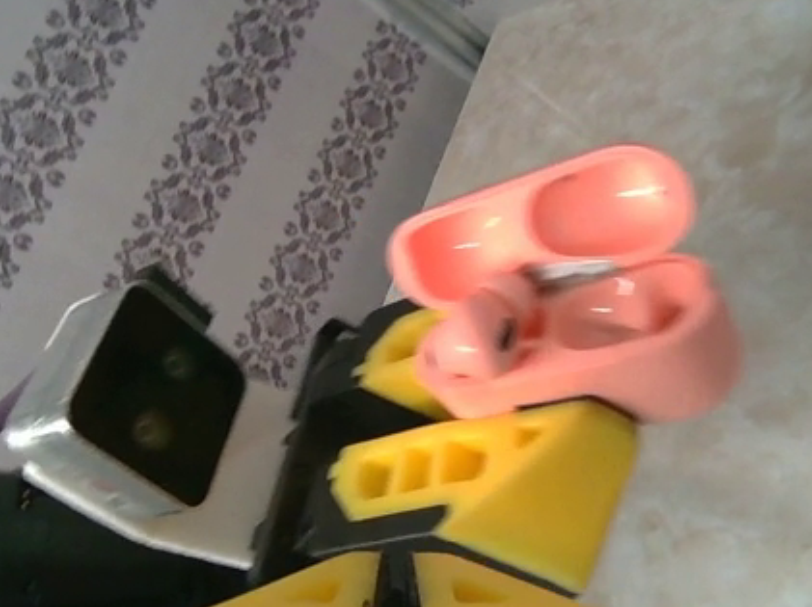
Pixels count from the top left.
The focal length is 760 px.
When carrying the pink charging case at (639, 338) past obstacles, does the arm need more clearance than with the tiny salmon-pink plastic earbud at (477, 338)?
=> yes
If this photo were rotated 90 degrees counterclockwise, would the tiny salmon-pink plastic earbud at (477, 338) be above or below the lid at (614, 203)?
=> below
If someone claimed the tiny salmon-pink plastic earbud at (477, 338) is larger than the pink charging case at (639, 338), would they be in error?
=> yes
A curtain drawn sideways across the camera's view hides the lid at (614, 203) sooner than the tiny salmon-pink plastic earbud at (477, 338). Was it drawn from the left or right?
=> right
